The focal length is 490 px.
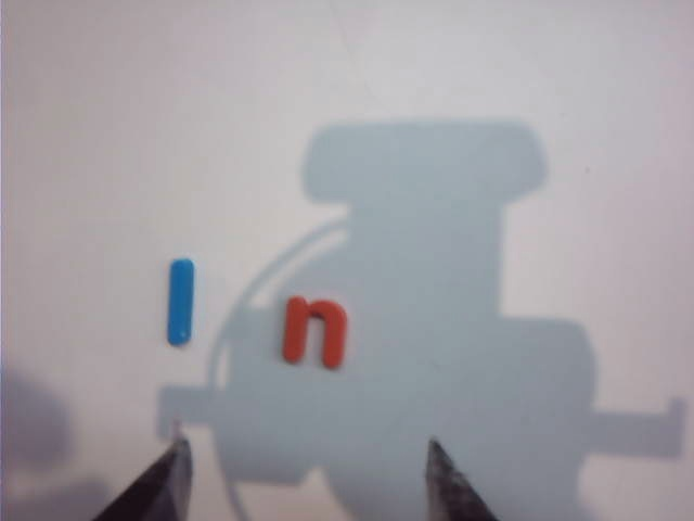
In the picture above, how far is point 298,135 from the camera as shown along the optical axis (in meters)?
0.181

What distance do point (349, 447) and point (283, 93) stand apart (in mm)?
131

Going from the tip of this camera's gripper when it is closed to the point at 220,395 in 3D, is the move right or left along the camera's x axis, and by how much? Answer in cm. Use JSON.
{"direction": "left", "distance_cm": 4.0}

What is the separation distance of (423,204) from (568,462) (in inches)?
3.95

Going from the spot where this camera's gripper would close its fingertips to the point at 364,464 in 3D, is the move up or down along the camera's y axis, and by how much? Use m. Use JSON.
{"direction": "down", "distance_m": 0.036}

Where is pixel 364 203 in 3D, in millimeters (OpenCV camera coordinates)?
(4, -20, 177)

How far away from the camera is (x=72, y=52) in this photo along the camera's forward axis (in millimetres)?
193

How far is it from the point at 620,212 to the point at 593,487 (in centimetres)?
9.3

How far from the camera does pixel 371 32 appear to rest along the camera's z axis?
0.178 meters

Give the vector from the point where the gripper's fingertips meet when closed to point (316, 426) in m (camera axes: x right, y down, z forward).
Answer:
(-0.005, 0.023, 0.083)

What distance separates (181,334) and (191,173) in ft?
0.199

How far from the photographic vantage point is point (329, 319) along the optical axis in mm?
176

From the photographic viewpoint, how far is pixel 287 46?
7.16 inches

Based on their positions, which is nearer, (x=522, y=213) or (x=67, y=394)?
(x=522, y=213)

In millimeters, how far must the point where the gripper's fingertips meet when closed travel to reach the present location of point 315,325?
84

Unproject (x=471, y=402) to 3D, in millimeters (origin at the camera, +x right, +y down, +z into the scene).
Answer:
(41, 50, 172)

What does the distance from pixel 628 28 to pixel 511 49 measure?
0.127ft

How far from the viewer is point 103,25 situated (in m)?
0.192

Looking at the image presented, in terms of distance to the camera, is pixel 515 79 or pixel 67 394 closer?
pixel 515 79

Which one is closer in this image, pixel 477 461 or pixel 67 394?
pixel 477 461

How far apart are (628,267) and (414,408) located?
0.087m

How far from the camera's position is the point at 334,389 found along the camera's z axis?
0.178 metres

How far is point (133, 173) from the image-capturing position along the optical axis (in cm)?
18.9

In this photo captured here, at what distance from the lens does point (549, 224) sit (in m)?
0.169

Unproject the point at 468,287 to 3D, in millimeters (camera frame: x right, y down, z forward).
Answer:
(40, 10, 172)
